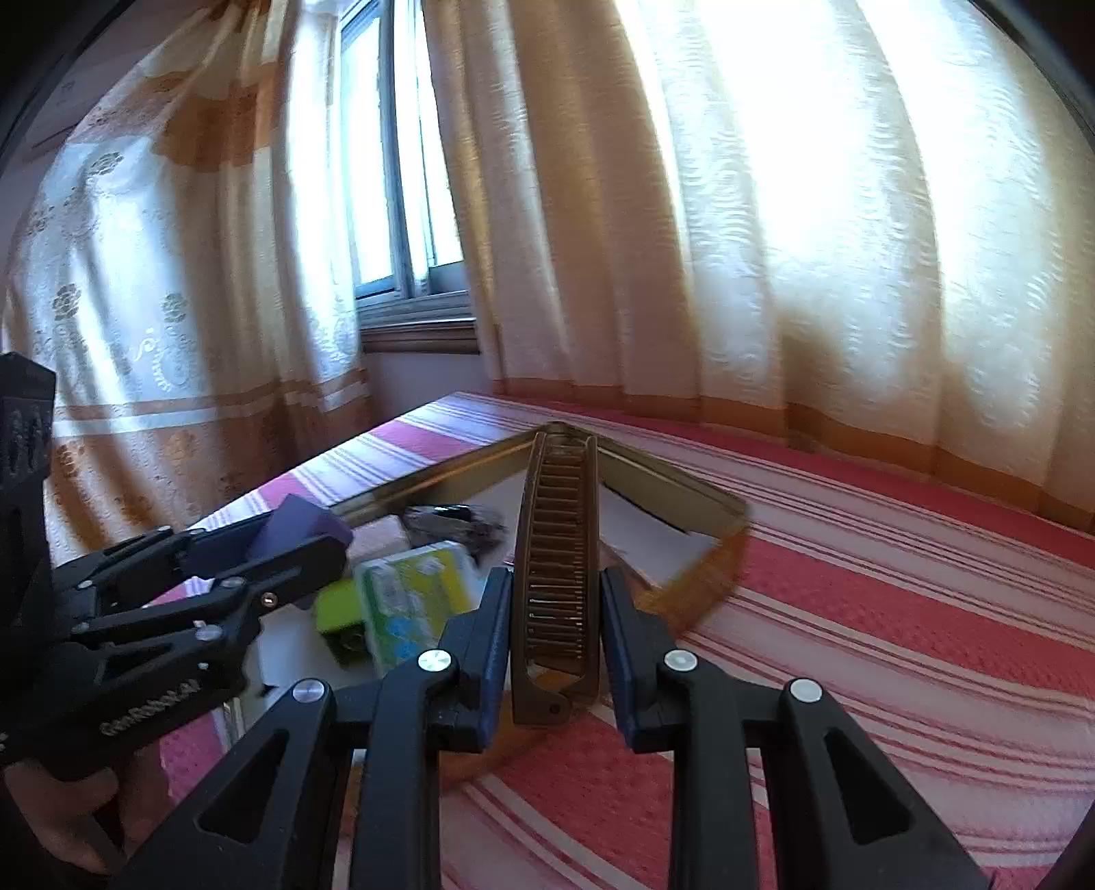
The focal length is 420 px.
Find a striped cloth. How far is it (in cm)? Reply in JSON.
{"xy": [868, 600], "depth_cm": 20.0}
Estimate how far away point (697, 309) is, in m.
0.369
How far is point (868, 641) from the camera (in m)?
0.175
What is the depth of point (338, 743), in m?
0.062
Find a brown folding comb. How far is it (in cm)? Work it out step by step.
Location: (556, 588)
Edge pixels: (514, 578), (598, 578)
Apparent span = 598 - 514 = 84 px
Actual span: about 2.3 cm
Distance = focal length * actual span / apparent span = 420 * 2.3 / 84 = 11.5 cm
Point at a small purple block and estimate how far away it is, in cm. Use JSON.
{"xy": [298, 520], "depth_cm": 14.3}
